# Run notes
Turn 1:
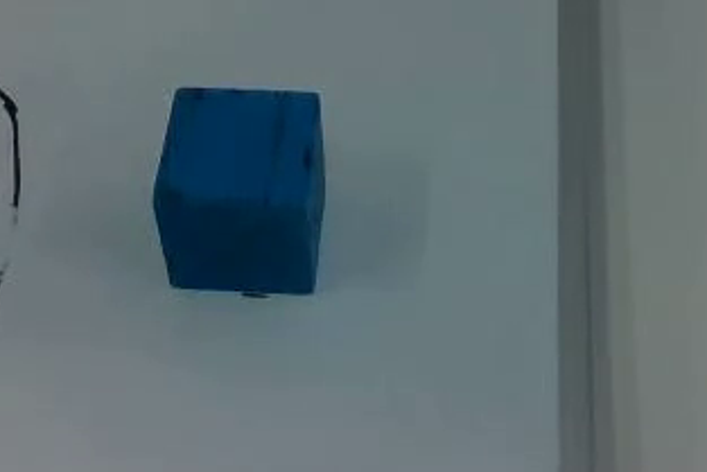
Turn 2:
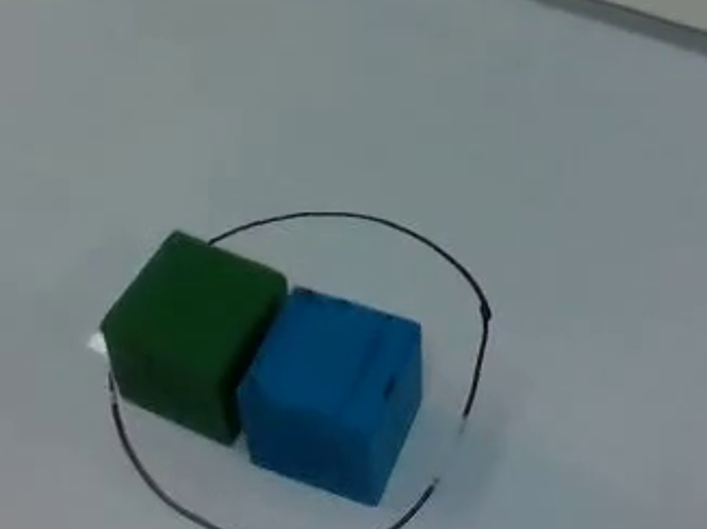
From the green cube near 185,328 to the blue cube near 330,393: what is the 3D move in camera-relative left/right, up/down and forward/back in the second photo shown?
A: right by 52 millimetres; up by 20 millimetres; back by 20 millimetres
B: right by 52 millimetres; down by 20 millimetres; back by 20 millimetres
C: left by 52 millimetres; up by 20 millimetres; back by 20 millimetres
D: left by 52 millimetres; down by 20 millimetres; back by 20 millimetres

B

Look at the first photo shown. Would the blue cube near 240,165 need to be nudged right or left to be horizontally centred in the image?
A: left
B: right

B

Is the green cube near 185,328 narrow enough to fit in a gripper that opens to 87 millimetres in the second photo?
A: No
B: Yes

B

